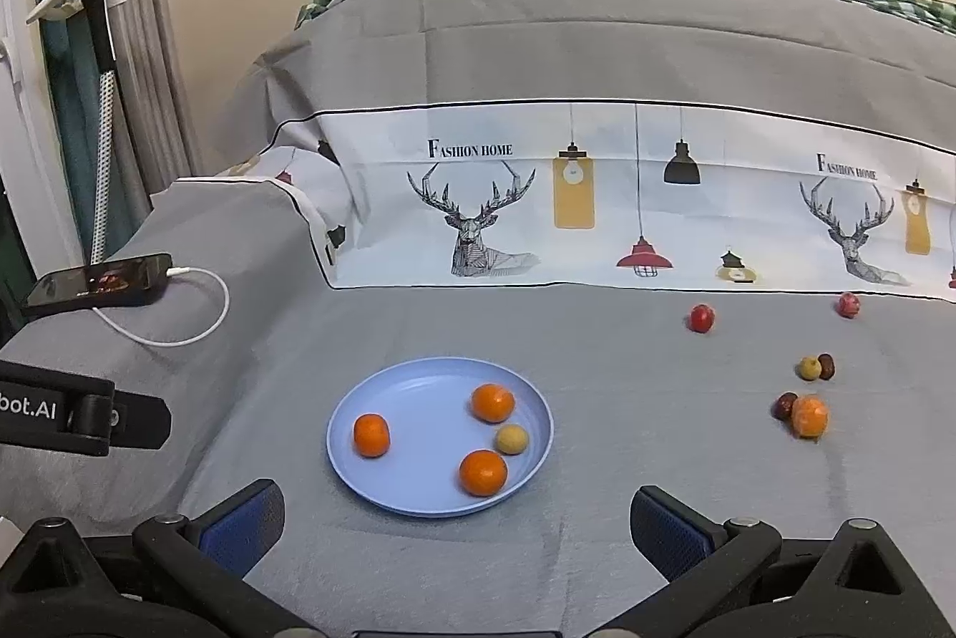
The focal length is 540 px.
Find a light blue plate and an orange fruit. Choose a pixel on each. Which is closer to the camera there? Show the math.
Light blue plate: at (421, 399), depth ≈ 51.6 cm
Orange fruit: at (481, 470), depth ≈ 41.1 cm
Depths: 41.1 < 51.6
Answer: orange fruit
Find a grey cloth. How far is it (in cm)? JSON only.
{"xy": [397, 577], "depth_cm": 36.6}
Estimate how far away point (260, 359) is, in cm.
56.8
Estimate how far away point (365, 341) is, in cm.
62.0
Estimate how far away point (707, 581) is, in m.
0.070
